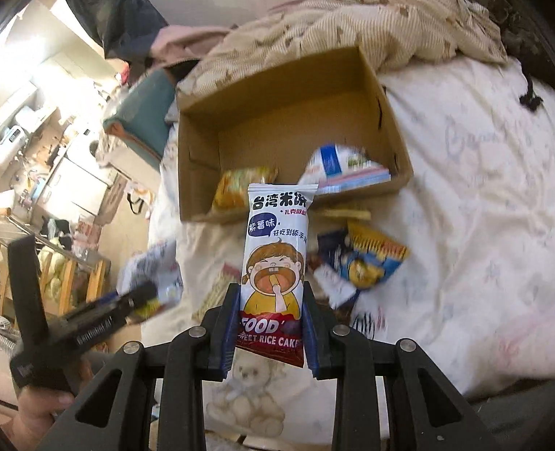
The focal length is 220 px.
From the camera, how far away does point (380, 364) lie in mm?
61

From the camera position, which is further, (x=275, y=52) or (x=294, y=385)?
(x=275, y=52)

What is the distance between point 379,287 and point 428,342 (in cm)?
8.5

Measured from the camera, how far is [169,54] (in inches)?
26.83

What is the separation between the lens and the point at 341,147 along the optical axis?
0.758 ft

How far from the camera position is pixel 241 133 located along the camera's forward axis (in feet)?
1.201

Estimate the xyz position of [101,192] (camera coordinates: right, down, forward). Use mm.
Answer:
(-2156, -432, 2113)

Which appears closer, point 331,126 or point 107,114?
point 331,126

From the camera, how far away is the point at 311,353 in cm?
7.2

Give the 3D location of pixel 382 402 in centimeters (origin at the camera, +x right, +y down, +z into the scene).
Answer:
(10.9, 17.7, 15.5)

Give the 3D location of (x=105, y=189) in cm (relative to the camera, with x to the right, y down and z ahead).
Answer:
(-214.7, -47.0, 216.6)

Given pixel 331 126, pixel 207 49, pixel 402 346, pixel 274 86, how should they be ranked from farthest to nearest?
pixel 207 49 → pixel 331 126 → pixel 274 86 → pixel 402 346

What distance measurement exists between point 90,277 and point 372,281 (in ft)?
5.858

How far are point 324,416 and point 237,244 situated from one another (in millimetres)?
260

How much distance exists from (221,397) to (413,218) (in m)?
0.330

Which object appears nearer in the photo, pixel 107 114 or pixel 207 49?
pixel 107 114

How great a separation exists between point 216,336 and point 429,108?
0.423m

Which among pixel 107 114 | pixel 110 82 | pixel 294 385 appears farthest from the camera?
pixel 110 82

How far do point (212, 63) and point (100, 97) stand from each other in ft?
9.474

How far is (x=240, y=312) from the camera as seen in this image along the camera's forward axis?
0.315 ft

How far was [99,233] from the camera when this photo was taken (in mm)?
1783

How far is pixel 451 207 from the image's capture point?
20.9 cm

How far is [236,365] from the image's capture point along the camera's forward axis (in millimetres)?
236
